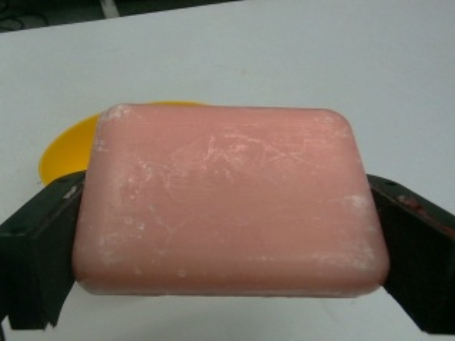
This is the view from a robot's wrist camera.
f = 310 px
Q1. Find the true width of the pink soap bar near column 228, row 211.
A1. 0.049 m, roughly.

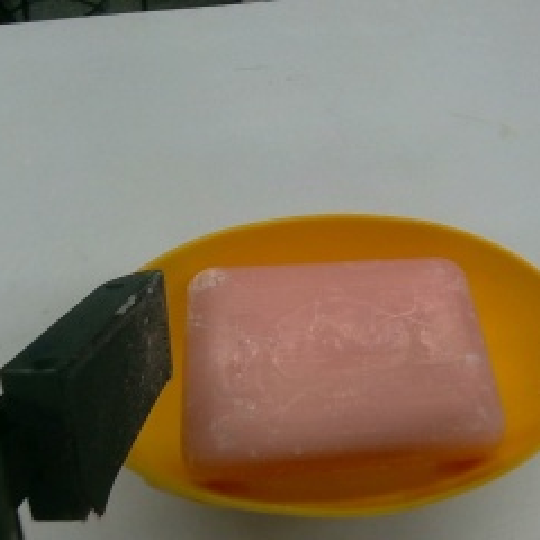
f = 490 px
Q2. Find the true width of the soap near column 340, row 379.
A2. 0.052 m, roughly.

